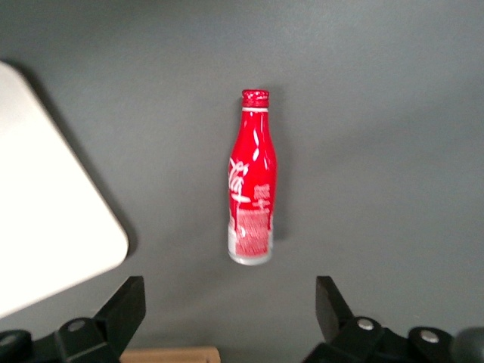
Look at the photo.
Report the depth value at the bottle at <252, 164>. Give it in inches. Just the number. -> 11.4
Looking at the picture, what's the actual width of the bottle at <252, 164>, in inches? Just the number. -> 1.9
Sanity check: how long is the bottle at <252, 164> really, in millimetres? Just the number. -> 183
